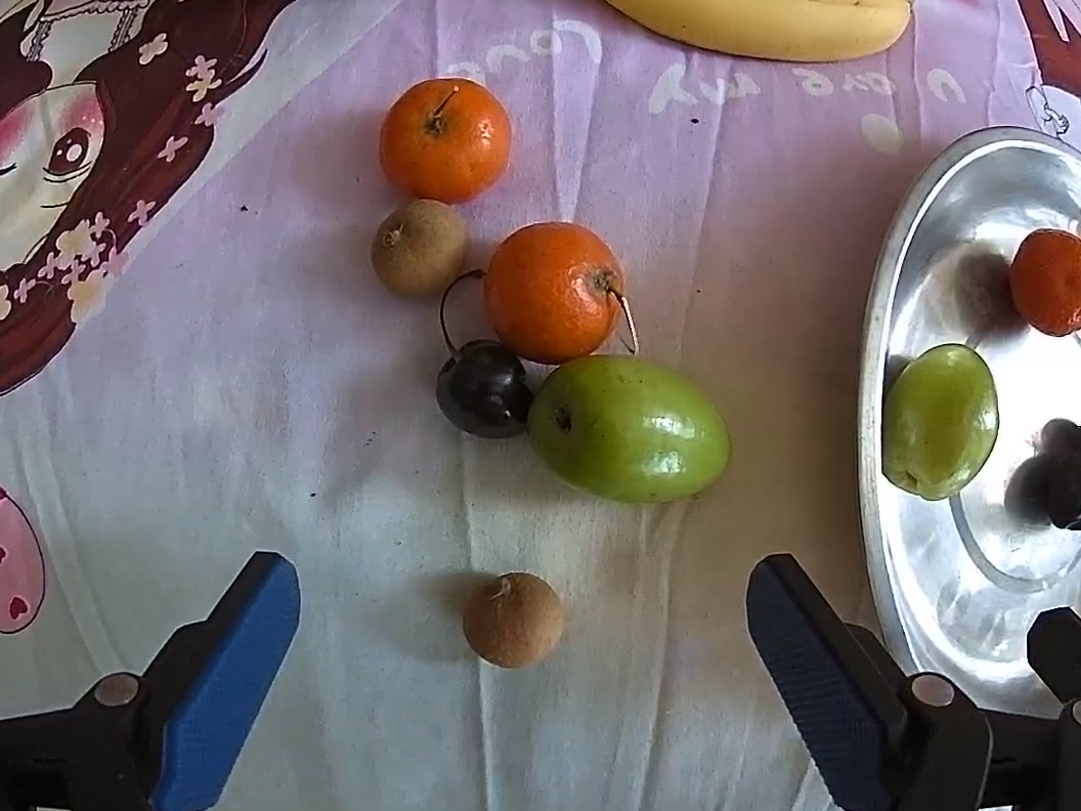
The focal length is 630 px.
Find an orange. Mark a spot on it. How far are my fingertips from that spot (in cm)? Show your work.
Where the fingertips would meet: at (518, 555), depth: about 13.1 cm
Orange: at (554, 293), depth: about 15.1 cm
Forward = object depth - fingertip depth = 15.1 - 13.1 = 2.0 cm
Right of the fingertips: about 0.9 cm
Down from the fingertips: about -5.9 cm
Total distance = sqrt(forward^2 + right^2 + down^2) = sqrt(2.0^2 + 0.9^2 + (-5.9)^2) = 6.3 cm
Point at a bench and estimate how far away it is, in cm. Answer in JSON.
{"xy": [277, 487], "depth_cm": 16.7}
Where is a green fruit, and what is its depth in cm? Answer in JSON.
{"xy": [628, 428], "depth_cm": 14.3}
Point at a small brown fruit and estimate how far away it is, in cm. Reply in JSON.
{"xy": [513, 621], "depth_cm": 14.8}
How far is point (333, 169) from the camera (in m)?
0.179
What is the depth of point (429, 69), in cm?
18.5
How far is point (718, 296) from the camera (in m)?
0.182
